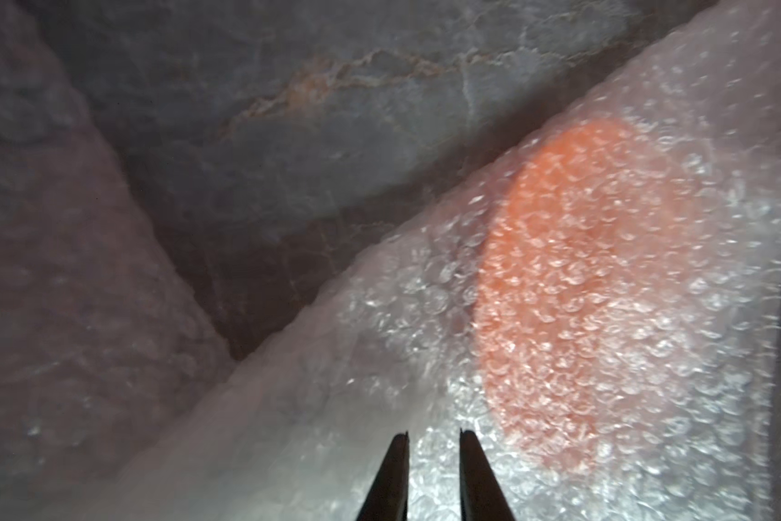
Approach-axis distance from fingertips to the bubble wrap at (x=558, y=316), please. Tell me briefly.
Looks like 1.4 inches.
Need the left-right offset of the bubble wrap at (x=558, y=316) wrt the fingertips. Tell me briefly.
Just about 1.8 inches right.
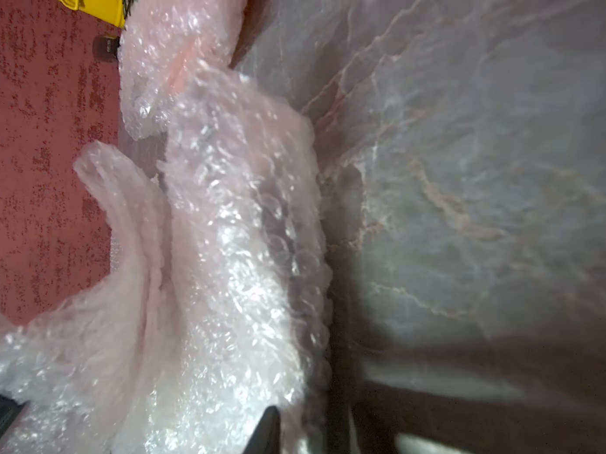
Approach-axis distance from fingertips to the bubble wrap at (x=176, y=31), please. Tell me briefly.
Looks like 4.2 inches.
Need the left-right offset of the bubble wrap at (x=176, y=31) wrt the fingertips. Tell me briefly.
Just about 2.6 inches left.
